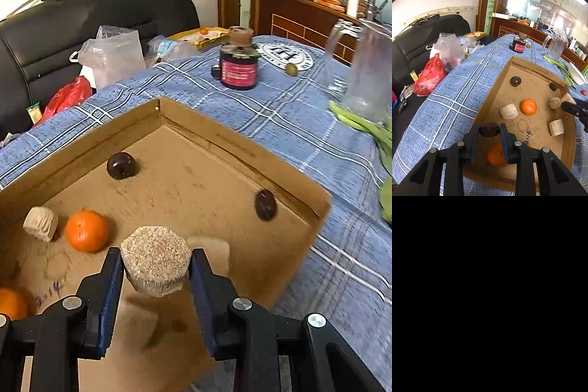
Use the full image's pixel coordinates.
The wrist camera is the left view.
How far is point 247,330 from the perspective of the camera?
0.07 metres

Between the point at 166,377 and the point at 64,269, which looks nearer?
the point at 166,377

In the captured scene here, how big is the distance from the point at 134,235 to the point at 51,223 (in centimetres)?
10.9

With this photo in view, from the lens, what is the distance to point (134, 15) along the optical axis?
34.40 inches

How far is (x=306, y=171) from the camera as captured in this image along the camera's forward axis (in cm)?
24.2

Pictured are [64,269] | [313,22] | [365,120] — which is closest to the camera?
[64,269]

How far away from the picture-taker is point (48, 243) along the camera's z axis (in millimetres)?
185

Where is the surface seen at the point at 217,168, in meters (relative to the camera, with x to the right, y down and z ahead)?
(0.021, -0.026, 0.242)

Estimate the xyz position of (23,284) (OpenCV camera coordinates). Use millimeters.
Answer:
(-135, 74, 159)

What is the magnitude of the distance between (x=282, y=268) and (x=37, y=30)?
1.09 m

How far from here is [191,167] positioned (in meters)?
0.24

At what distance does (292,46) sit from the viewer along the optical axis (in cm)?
45.2

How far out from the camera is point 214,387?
0.430 ft

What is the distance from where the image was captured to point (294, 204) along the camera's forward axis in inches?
8.17

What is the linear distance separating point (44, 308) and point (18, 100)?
3.075 ft

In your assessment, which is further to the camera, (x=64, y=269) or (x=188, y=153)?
(x=188, y=153)

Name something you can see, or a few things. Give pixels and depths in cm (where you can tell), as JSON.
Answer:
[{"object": "tray", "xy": [293, 234], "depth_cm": 20.0}, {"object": "glass jug", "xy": [369, 78]}, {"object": "dark jar", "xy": [238, 68], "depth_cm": 31.4}, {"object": "tan hexagonal cake", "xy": [156, 265], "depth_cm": 10.6}, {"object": "blue checked tablecloth", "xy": [364, 276]}]

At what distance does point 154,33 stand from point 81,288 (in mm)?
1170
